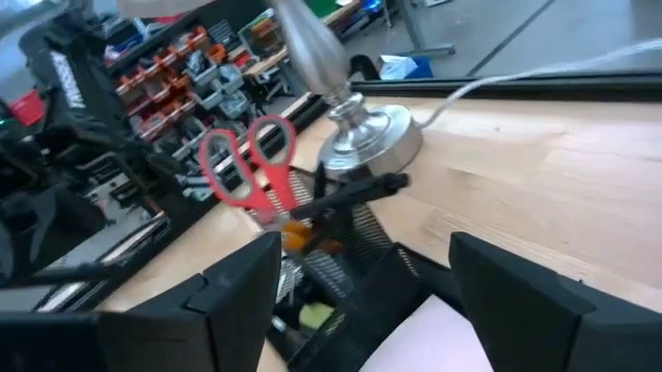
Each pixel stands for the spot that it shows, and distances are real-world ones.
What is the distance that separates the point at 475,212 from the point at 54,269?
1.888 feet

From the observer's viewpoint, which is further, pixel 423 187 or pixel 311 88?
pixel 311 88

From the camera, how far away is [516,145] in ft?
0.992

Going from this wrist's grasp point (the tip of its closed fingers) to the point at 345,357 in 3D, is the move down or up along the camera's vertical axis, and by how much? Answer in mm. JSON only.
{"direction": "down", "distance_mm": 86}

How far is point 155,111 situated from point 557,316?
2203 mm

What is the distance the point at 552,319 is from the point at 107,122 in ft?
2.029

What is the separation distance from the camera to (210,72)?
1.886m

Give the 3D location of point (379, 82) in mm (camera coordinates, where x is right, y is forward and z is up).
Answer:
(76, 540, 170)

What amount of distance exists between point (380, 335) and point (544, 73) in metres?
0.286

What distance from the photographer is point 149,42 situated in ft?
5.884

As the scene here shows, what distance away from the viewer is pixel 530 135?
0.302 metres

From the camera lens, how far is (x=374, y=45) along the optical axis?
3.634 metres

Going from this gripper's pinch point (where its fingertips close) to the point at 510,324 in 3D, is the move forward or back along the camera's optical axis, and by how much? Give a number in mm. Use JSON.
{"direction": "back", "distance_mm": 34}

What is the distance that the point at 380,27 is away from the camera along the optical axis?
13.060 ft

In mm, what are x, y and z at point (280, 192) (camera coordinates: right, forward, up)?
(-39, 256, -4)

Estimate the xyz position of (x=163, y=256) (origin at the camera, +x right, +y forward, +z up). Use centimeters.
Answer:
(-26.6, 52.6, -11.0)

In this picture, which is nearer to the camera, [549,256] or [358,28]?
[549,256]

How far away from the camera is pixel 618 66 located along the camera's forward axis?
27.5cm

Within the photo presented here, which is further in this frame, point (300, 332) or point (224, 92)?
point (224, 92)

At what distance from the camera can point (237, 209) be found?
51.5 centimetres

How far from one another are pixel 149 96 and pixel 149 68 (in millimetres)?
152

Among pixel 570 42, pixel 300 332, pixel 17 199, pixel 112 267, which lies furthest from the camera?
pixel 570 42

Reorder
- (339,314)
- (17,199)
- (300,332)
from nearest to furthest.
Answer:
(339,314) → (300,332) → (17,199)

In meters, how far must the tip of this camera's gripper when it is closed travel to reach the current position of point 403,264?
0.127

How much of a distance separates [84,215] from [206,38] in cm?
179.5

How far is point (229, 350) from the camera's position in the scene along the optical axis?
6.7 centimetres

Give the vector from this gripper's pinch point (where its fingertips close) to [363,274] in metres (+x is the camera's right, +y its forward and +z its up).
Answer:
(0.010, 0.105, -0.037)
